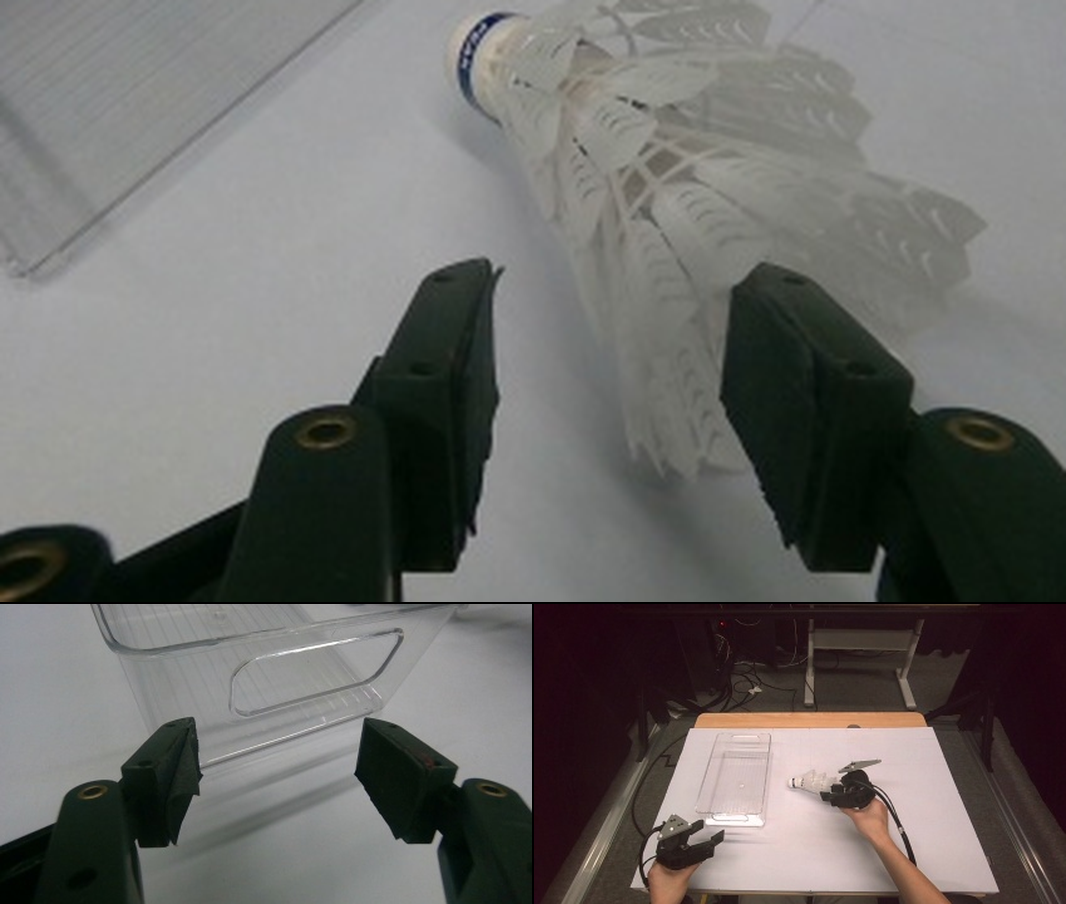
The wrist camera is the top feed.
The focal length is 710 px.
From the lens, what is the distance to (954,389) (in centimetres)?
13.1

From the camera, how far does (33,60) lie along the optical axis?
256mm

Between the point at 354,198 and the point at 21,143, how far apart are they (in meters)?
0.13

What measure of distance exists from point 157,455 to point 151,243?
0.06 meters

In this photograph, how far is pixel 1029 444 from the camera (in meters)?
0.07

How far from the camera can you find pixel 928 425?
0.07m

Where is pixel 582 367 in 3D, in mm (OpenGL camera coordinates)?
(11, -14, -151)

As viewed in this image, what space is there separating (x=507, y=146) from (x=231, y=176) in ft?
0.27

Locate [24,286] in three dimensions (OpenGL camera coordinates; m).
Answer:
(-0.145, 0.004, -0.204)

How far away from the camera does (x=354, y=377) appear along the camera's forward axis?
0.537 ft

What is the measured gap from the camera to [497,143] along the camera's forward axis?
18.7 centimetres

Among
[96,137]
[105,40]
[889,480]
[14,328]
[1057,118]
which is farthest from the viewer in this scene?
[105,40]

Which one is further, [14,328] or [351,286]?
[14,328]

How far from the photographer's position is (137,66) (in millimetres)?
240

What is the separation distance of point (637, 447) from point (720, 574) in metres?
0.03

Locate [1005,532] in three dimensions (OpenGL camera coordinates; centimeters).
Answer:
(3.8, -1.9, -5.5)

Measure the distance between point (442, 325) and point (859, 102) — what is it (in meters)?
0.13

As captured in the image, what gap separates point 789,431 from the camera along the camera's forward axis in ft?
0.26

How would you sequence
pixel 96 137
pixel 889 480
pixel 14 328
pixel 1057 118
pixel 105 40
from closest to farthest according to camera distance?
1. pixel 889 480
2. pixel 1057 118
3. pixel 14 328
4. pixel 96 137
5. pixel 105 40

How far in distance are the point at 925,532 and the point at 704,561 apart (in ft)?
0.23

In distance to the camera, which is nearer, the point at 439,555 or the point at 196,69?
the point at 439,555

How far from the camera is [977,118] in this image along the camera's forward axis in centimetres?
15.7
